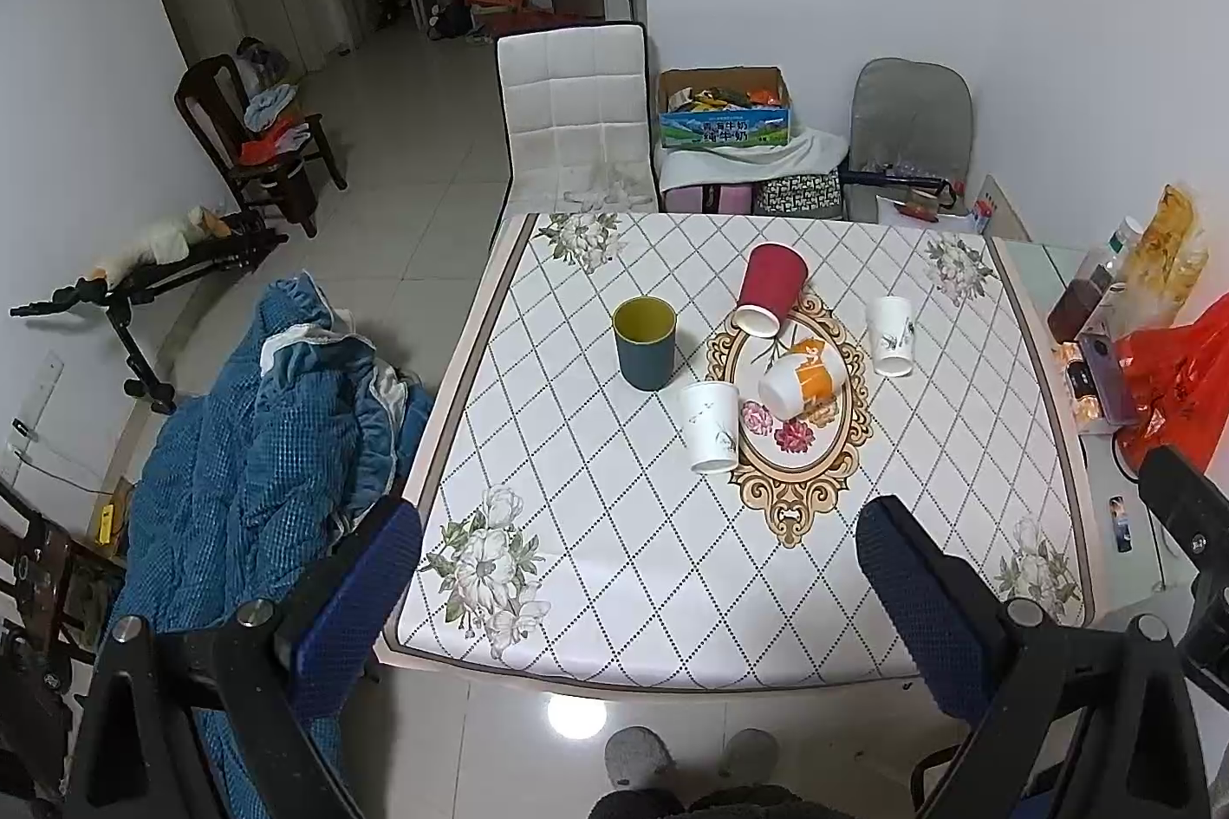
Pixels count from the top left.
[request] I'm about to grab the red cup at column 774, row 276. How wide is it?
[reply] 8 cm
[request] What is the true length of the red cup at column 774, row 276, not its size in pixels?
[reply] 13 cm
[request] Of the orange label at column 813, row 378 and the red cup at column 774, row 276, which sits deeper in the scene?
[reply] the red cup
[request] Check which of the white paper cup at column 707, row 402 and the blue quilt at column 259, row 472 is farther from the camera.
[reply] the blue quilt
